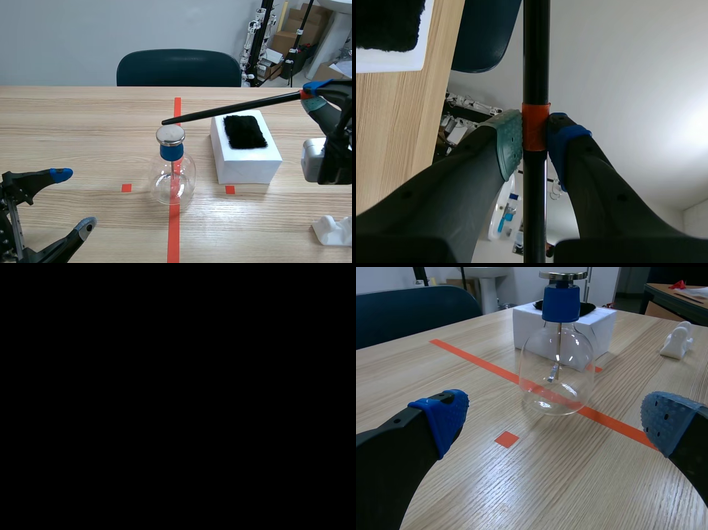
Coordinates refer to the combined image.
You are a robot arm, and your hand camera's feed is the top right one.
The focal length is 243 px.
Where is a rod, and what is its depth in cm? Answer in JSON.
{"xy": [536, 47], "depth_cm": 11.2}
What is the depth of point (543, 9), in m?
0.109
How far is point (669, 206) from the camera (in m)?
2.448
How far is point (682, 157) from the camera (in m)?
1.867
